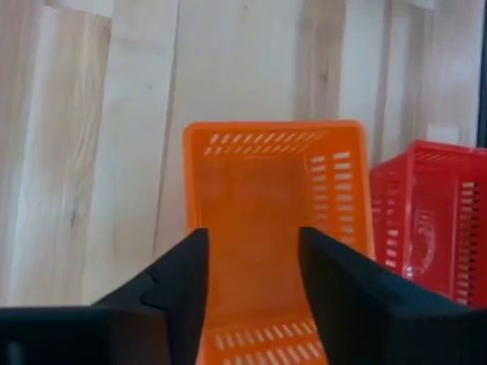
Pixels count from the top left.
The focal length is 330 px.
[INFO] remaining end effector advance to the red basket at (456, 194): 16.9 cm
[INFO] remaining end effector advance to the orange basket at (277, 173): 14.2 cm
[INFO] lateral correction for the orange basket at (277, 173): right
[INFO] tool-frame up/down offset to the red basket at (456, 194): down 4.9 cm
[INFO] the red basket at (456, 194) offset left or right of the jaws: right 19.3 cm
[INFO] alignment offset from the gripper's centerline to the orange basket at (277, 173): right 3.1 cm, then down 2.1 cm
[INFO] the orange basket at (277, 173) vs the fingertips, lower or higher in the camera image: higher
